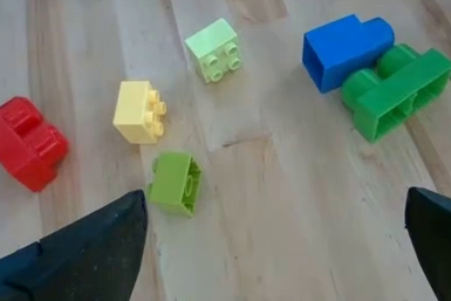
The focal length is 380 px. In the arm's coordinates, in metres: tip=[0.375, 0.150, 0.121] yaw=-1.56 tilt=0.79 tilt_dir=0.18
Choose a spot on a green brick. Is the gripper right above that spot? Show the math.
Green brick: at (175, 185)
Where the gripper would land: (304, 265)
Offset right in the picture ≈ -0.071 m
Offset up in the picture ≈ 0.041 m
Picture right, in the arm's axes = (cos(yaw), sin(yaw)) = (cos(-1.56), sin(-1.56)) = (0.011, -1.000)
Picture up, in the arm's axes = (-sin(yaw), cos(yaw)) = (1.000, 0.011)
Move = offset right × picture right + offset up × picture up = -0.071 × (0.011, -1.000) + 0.041 × (1.000, 0.011) = (0.040, 0.071) m
New position = tip + move = (0.375, 0.150) + (0.040, 0.071) = (0.415, 0.221) m
Distance to move = √(0.040² + 0.071²) = 0.081 m
Lined up (within 0.02 m)? 0.081 ≥ 0.02, so no
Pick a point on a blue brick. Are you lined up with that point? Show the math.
Blue brick: at (347, 43)
Where the gripper would land: (304, 265)
Offset right in the picture ≈ 0.035 m
Offset up in the picture ≈ 0.135 m
Picture right, in the arm's axes = (cos(yaw), sin(yaw)) = (cos(-1.56), sin(-1.56)) = (0.011, -1.000)
Picture up, in the arm's axes = (-sin(yaw), cos(yaw)) = (1.000, 0.011)
Move = offset right × picture right + offset up × picture up = 0.035 × (0.011, -1.000) + 0.135 × (1.000, 0.011) = (0.135, -0.034) m
New position = tip + move = (0.375, 0.150) + (0.135, -0.034) = (0.510, 0.116) m
Distance to move = √(0.135² + (-0.034)²) = 0.139 m
Lined up (within 0.02 m)? 0.139 ≥ 0.02, so no
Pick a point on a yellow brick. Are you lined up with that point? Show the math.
Yellow brick: at (141, 108)
Where the gripper would land: (304, 265)
Offset right in the picture ≈ -0.097 m
Offset up in the picture ≈ 0.092 m
Picture right, in the arm's axes = (cos(yaw), sin(yaw)) = (cos(-1.56), sin(-1.56)) = (0.011, -1.000)
Picture up, in the arm's axes = (-sin(yaw), cos(yaw)) = (1.000, 0.011)
Move = offset right × picture right + offset up × picture up = -0.097 × (0.011, -1.000) + 0.092 × (1.000, 0.011) = (0.091, 0.098) m
New position = tip + move = (0.375, 0.150) + (0.091, 0.098) = (0.466, 0.248) m
Distance to move = √(0.091² + 0.098²) = 0.134 m
Lined up (within 0.02 m)? 0.134 ≥ 0.02, so no
